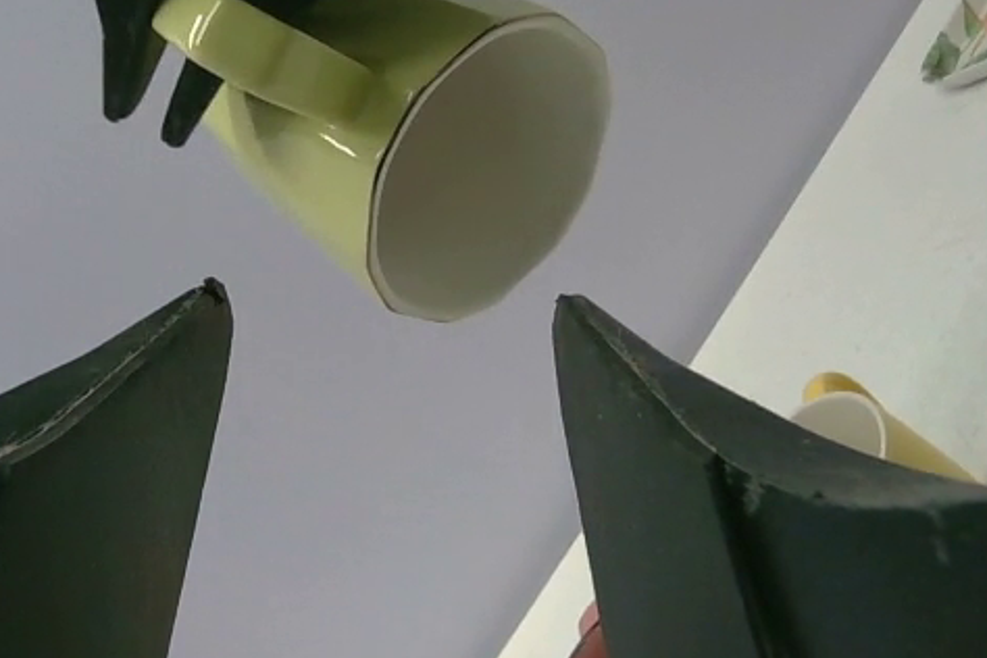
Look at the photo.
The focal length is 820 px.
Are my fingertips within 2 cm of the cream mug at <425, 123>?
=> Nope.
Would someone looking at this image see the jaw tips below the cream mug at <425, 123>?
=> Yep.
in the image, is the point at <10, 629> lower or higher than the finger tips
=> Lower.
